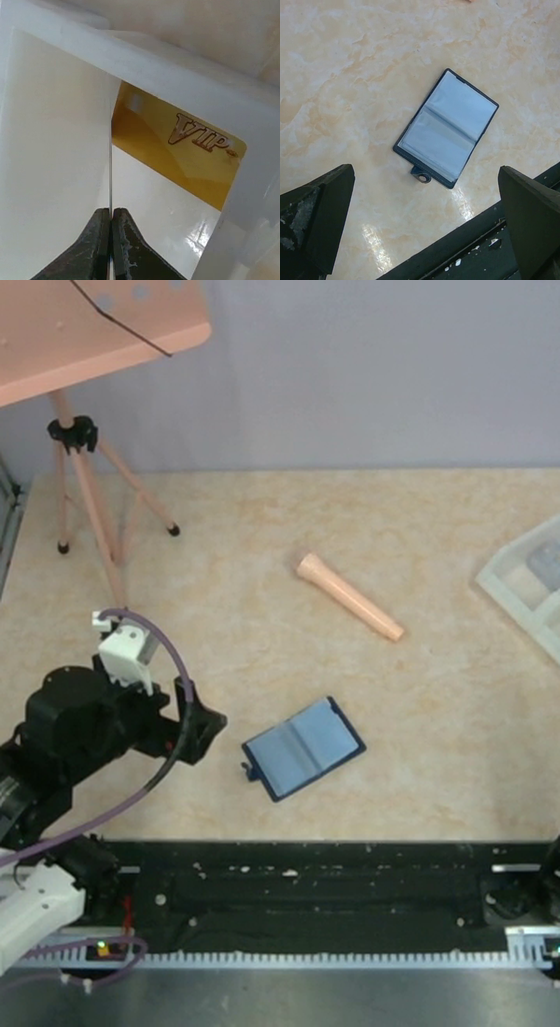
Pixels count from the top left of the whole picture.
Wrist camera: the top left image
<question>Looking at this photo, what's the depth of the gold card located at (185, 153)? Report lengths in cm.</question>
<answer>18.4</answer>
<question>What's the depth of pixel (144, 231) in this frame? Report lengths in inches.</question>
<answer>9.1</answer>
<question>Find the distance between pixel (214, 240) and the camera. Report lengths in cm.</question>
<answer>11.4</answer>
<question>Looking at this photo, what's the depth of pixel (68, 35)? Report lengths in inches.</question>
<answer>5.4</answer>
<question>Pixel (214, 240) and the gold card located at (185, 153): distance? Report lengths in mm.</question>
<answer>74</answer>
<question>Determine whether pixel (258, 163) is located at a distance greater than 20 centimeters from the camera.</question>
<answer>nope</answer>
